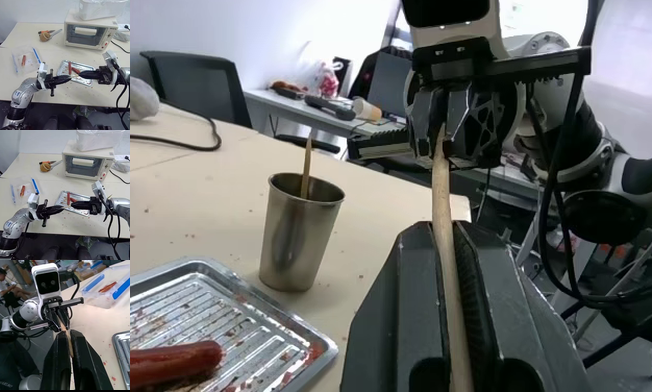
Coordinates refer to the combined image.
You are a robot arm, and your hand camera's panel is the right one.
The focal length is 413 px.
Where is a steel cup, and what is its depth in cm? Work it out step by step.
Position in the image: (299, 228)
Edge pixels: (264, 229), (329, 236)
Apparent span = √((329 - 264)² + (236 - 229)²) = 65 px
Actual span ≈ 5.3 cm
Depth = focal length · actual span / apparent span = 413 · 5.3 / 65 = 33.7 cm
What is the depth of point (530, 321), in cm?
6.3
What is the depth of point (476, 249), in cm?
7.7
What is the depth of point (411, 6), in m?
0.196
